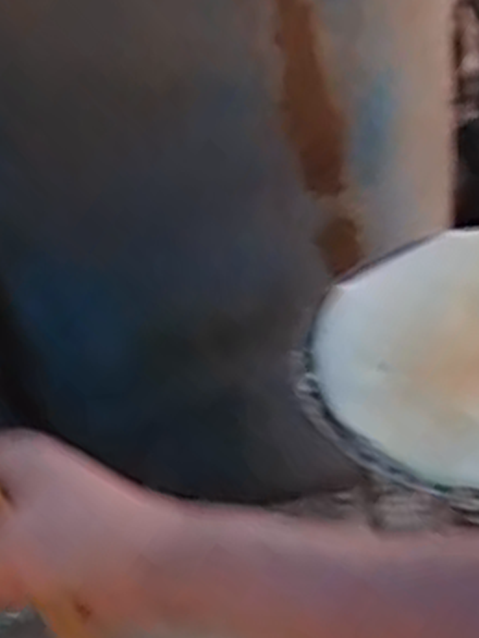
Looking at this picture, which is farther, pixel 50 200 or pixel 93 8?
pixel 50 200

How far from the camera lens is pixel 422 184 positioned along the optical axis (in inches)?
69.60

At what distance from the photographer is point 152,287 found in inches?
67.80

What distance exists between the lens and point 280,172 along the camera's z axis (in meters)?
1.578

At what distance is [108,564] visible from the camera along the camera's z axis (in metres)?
0.416

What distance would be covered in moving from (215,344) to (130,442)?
33.2cm

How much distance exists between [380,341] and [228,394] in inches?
35.15

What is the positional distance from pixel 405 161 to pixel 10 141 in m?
0.627

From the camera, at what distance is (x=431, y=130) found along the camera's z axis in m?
1.792

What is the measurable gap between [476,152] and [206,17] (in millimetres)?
1431

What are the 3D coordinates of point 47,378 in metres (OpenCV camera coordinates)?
(-0.352, 0.111, 1.959)

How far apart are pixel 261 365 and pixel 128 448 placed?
38.6cm

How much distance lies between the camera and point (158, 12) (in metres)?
1.449

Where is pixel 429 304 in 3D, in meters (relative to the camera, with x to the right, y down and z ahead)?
(0.173, -0.013, 0.948)

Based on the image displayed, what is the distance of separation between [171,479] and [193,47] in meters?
0.825

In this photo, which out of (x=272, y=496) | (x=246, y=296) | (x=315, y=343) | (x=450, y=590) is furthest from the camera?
(x=272, y=496)

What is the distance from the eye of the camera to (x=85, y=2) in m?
1.475

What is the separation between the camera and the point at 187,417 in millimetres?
1860

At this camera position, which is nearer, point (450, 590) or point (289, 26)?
point (450, 590)

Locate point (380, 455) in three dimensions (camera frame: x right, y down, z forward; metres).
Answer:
(0.109, 0.106, 0.804)

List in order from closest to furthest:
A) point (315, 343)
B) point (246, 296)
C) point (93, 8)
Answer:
1. point (315, 343)
2. point (93, 8)
3. point (246, 296)

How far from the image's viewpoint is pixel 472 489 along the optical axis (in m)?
0.754

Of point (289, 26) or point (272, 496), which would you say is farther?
point (272, 496)
